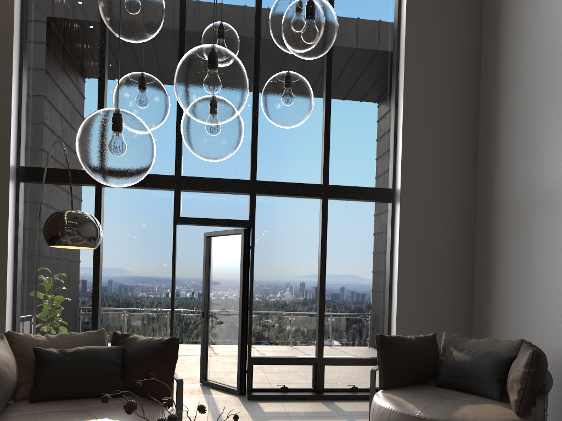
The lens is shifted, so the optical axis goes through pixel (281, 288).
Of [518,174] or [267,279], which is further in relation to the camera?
[267,279]

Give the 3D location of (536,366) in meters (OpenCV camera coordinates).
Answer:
(1.87, 0.57, 3.52)

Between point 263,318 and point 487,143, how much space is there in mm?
3301

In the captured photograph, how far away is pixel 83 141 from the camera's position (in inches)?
55.6

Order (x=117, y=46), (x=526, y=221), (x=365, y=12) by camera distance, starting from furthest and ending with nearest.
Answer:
(x=365, y=12), (x=117, y=46), (x=526, y=221)

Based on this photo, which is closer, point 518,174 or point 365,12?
point 518,174

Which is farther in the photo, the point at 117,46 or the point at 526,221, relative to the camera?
the point at 117,46

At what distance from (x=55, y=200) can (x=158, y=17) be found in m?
4.15

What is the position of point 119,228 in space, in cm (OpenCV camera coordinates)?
(-183, -68, 545)

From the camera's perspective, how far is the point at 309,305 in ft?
18.9

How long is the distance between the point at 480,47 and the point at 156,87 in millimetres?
5164

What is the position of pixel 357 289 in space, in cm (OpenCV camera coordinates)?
(93, 1, 584)

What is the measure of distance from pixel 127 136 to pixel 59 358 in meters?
2.65

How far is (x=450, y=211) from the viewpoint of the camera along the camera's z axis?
572 cm

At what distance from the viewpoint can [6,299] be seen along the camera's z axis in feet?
16.5

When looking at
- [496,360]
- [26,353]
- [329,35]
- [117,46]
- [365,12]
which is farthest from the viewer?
[365,12]

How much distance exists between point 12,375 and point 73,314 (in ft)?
7.43

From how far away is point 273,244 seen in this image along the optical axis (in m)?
5.70

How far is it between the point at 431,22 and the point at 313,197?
2.49m

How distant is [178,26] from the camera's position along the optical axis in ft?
18.1

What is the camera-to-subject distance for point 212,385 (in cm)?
602

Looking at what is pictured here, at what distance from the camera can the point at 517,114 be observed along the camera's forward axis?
16.4 ft

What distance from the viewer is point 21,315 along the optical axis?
5.32 m
